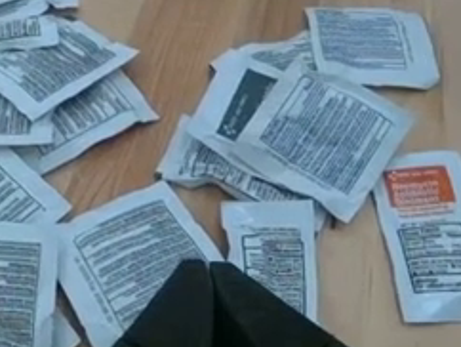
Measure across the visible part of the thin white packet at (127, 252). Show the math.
Actual size ≈ 5.0 cm
Endpoints: (68, 300), (185, 208)
Size in the image = √((185 − 68)² + (300 − 208)²) = 149 px
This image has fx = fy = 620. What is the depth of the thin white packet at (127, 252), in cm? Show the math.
Depth = focal length × actual size ÷ size in the image = 620 × 5.0 ÷ 149 = 20.8 cm
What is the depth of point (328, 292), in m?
0.195
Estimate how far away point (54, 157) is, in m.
0.225
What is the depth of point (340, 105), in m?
0.223
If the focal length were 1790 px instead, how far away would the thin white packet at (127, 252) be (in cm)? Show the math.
Depth = focal length × actual size ÷ size in the image = 1790 × 5.0 ÷ 149 = 60.1 cm
